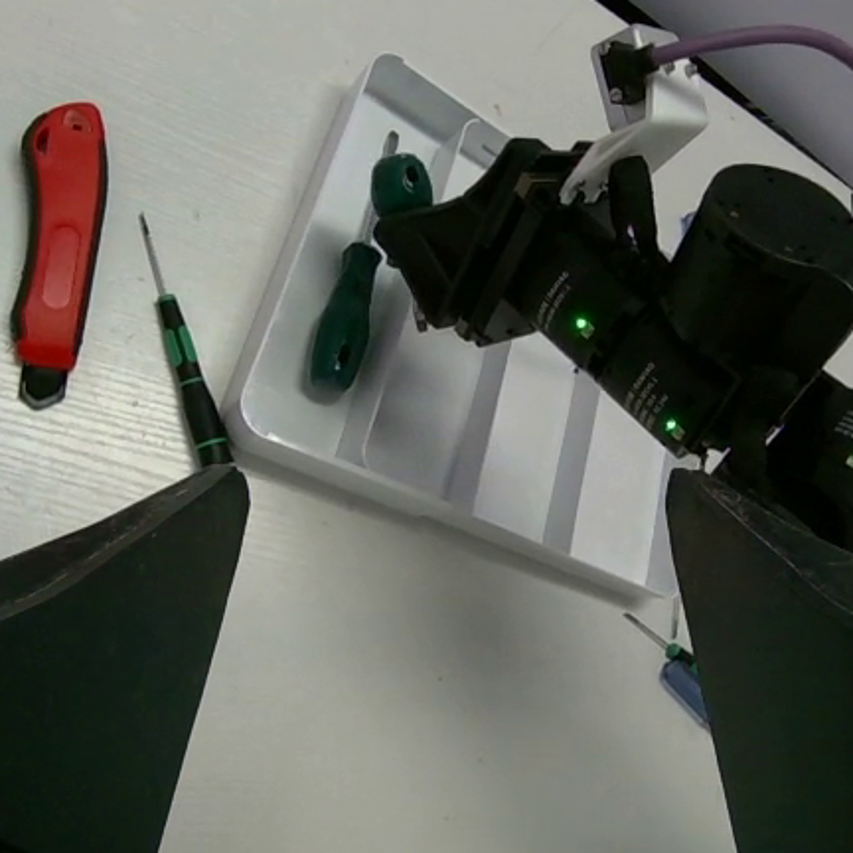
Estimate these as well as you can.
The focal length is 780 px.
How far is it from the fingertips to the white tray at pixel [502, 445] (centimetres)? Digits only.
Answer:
38.1
